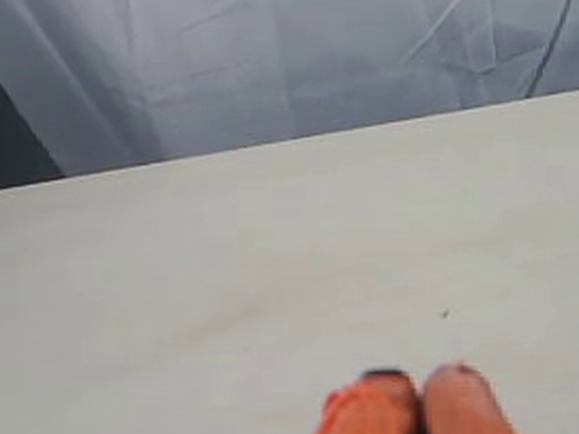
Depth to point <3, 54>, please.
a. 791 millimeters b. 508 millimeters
a.
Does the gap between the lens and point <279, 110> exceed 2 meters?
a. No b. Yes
a.
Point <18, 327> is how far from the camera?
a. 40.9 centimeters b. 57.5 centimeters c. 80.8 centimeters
b.
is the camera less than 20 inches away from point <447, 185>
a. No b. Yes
a.
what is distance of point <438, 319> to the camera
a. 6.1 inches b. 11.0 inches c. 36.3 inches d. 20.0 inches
d.
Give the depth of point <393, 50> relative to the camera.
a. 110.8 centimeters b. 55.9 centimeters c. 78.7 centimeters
c.
